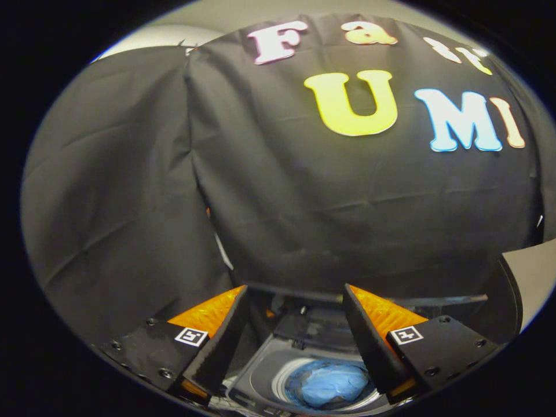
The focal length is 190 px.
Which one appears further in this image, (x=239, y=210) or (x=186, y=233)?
(x=239, y=210)

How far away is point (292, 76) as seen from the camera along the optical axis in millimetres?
530

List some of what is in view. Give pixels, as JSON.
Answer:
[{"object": "small square black-and-white marker", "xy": [191, 336]}]

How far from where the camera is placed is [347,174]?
2.015 ft

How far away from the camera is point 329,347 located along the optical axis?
0.808 feet

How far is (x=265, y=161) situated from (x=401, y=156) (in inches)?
19.32

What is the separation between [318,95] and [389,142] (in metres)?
0.324

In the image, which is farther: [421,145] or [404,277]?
[404,277]

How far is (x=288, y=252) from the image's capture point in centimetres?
71.4

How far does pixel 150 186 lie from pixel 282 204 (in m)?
0.484

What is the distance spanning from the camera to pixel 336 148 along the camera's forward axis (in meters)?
0.598

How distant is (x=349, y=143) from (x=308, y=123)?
0.545 ft

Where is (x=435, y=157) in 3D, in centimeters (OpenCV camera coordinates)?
(56.9, -22.3, 47.6)

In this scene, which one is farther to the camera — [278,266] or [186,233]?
[278,266]

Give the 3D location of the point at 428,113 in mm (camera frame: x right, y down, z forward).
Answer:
(542, -417, 424)

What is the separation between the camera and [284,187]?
2.169 ft

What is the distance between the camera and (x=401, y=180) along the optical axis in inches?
21.99

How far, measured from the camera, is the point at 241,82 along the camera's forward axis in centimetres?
55.1
